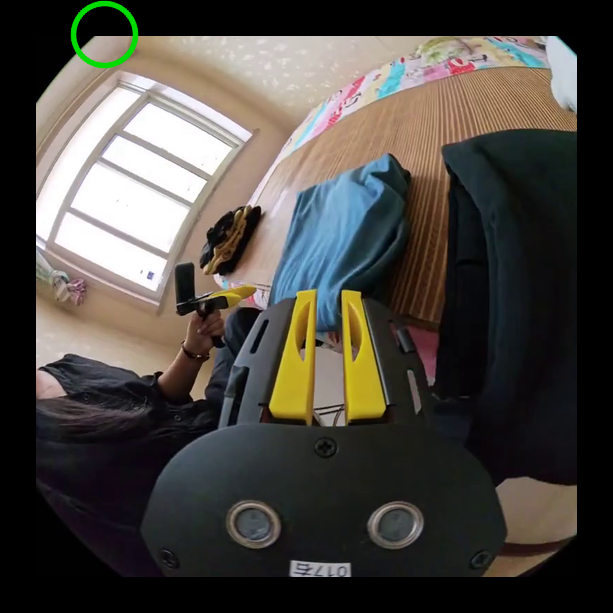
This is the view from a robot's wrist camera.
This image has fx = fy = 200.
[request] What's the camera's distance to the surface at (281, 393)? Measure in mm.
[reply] That's 67 millimeters.
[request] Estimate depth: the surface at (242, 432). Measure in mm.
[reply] Close to 50 millimeters.
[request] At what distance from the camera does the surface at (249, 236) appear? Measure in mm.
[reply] Roughly 718 millimeters.
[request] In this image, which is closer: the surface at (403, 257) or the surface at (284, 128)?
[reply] The surface at (403, 257) sits closer.
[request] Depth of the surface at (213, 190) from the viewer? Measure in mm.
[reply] Estimated at 1335 millimeters.
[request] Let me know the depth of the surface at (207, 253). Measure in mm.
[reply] 672 millimeters, roughly.
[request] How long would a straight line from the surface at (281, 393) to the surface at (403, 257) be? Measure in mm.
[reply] My estimate is 172 millimeters.
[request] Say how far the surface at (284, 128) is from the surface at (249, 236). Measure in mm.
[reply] That's roughly 1665 millimeters.
